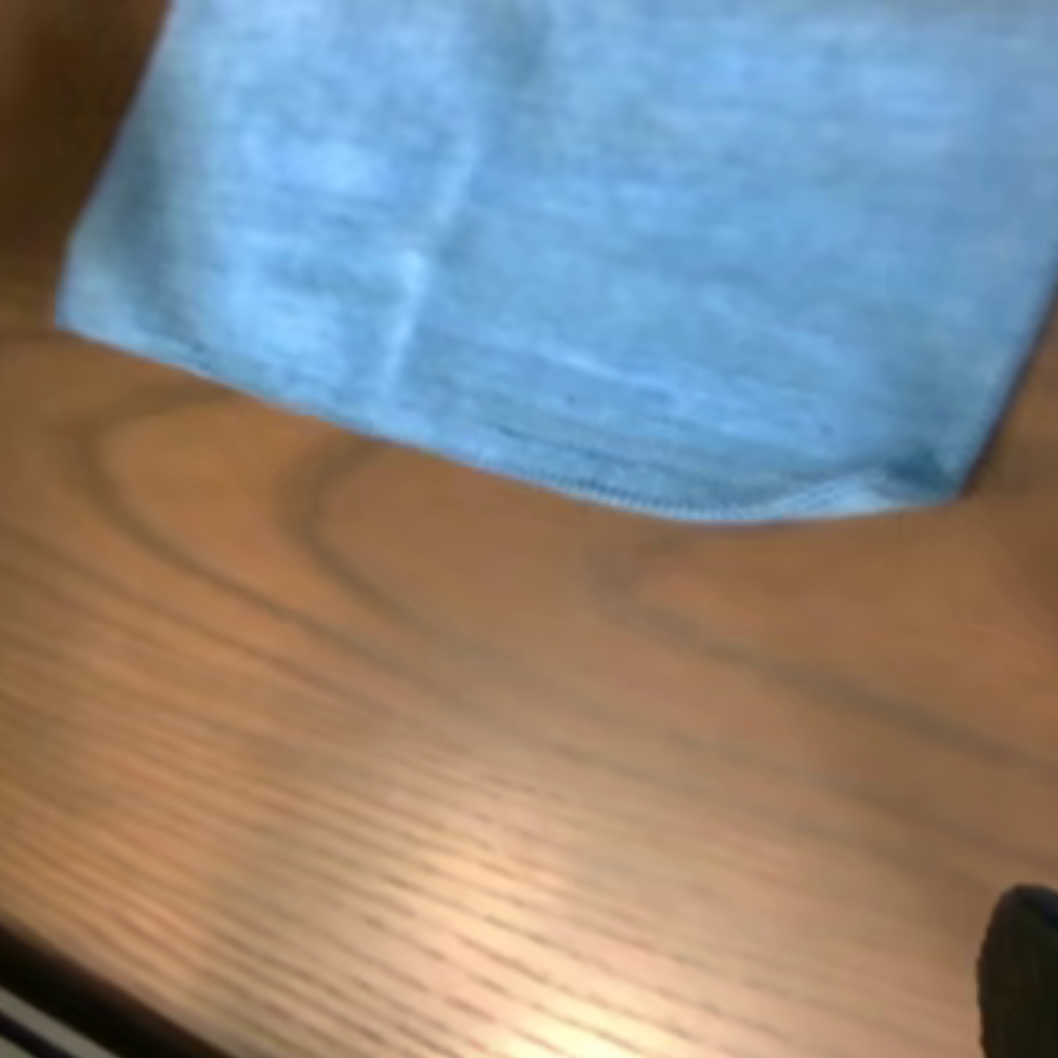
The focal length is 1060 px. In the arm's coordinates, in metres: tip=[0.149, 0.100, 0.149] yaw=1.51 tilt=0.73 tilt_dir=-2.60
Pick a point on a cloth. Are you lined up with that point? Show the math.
Cloth: pixel (634, 245)
Where the gripper would land if it went straight down: (786, 834)
Error right in the image ≈ -0.030 m
Error up in the image ≈ 0.144 m
Image right, in the arm's axes = (cos(yaw), sin(yaw)) = (cos(1.51), sin(1.51)) = (0.061, 0.998)
Image up, in the arm's axes = (-sin(yaw), cos(yaw)) = (-0.998, 0.061)
Move = error right × image right + error up × image up = -0.030 × (0.061, 0.998) + 0.144 × (-0.998, 0.061) = (-0.146, -0.021) m
Target = tip + move = (0.149, 0.100) + (-0.146, -0.021) = (0.003, 0.079) m
Distance to move = √((-0.146)² + (-0.021)²) = 0.148 m
Lined up (within 0.02 m)? 0.148 ≥ 0.02, so no
